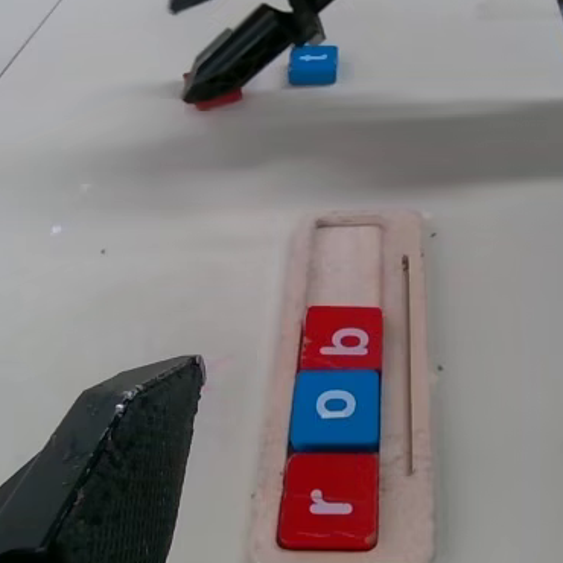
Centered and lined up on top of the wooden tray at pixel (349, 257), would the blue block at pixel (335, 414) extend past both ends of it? no
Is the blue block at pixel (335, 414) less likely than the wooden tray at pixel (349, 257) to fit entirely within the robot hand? no
